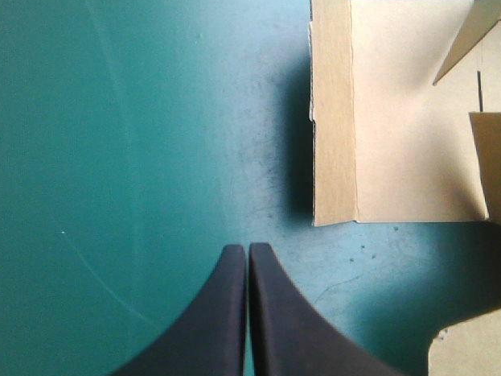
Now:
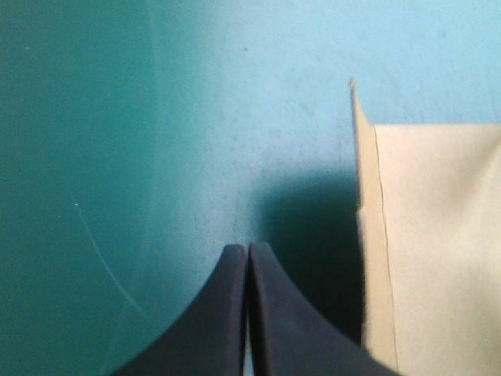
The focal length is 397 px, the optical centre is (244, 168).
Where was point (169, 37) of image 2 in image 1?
[115, 36]
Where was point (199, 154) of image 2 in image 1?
[171, 148]
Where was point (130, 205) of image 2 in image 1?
[112, 214]
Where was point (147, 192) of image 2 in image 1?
[126, 197]
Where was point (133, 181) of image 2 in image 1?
[110, 190]
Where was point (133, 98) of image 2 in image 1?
[92, 107]
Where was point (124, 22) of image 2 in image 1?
[67, 33]
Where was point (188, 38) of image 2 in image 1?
[135, 32]
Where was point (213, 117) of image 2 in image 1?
[177, 107]
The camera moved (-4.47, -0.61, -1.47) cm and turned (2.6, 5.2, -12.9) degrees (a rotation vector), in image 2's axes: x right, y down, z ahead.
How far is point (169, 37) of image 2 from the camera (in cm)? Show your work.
Same point in image 1: (115, 36)
Lens distortion: small
Without the rotation = (115, 36) rotated by (-2.6, -5.2, 12.9) degrees = (108, 22)
Shift in x = 108 - 169 = -61 px
Pixels from centre = 108 - 244 = -136 px
Depth = (focal length · move right - pixels from centre · move ahead) / shift = (397 · (-4.47) - (-136) · (-1.47)) / (-61) = (-1774.59 - 199.92) / (-61) = -1974.51 / (-61) = 32.4 cm
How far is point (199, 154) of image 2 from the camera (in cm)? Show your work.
Same point in image 1: (171, 148)
Lens distortion: small
Without the rotation = (171, 148) rotated by (-2.6, -5.2, 12.9) degrees = (138, 145)
Shift in x = 138 - 199 = -61 px
Pixels from centre = 138 - 244 = -106 px
Depth = (focal length · move right - pixels from centre · move ahead) / shift = (397 · (-4.47) - (-106) · (-1.47)) / (-61) = (-1774.59 - 155.82) / (-61) = -1930.41 / (-61) = 31.6 cm
